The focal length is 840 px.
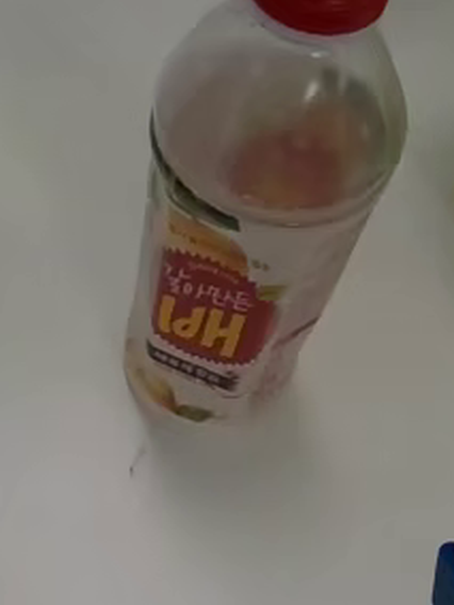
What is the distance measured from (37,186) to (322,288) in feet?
0.57

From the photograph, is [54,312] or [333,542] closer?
[333,542]

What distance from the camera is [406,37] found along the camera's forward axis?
1.565 feet

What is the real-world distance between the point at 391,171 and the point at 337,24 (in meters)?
0.05

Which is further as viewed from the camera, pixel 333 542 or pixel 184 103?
pixel 333 542

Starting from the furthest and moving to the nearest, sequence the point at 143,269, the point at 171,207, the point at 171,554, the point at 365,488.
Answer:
the point at 365,488, the point at 171,554, the point at 143,269, the point at 171,207

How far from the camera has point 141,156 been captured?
0.40 meters

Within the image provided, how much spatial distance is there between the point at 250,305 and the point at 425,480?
0.13m

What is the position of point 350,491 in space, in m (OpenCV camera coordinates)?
(0.047, 0.073, 0.328)

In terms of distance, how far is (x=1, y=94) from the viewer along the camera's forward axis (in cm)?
40.6

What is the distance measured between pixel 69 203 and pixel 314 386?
13.6 centimetres

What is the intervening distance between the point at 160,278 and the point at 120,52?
0.717 ft

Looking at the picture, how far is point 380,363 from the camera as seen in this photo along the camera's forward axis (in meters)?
0.36

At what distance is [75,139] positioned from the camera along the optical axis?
0.40 metres

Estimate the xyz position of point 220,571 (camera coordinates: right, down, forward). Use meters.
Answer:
(-0.002, 0.097, 0.301)

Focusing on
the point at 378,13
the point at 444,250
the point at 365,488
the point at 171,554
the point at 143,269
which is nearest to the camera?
the point at 378,13

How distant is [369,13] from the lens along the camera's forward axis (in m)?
0.19

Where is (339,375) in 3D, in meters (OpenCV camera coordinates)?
(0.046, 0.031, 0.355)

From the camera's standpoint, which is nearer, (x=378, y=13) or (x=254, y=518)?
(x=378, y=13)

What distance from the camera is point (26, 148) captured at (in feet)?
1.28

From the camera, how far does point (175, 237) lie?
9.35 inches

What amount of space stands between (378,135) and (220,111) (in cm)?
3.9

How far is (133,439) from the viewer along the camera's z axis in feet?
1.06
